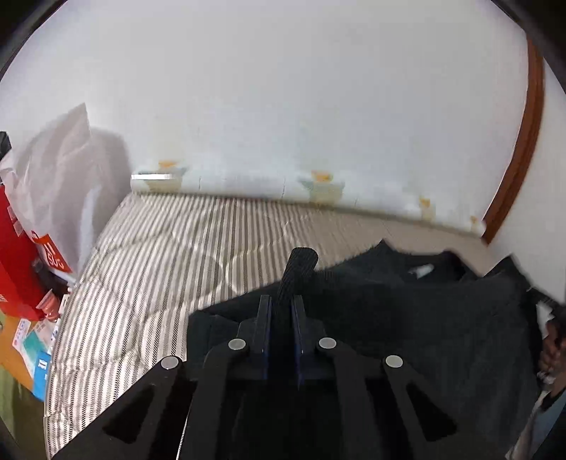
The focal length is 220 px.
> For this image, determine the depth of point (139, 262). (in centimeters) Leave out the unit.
20.5
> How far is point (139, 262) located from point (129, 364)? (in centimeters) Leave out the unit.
11.5
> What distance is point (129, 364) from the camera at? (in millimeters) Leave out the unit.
127
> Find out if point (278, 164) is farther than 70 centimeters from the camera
no
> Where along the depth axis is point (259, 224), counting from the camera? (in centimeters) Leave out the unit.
29.4
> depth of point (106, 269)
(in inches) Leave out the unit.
7.3
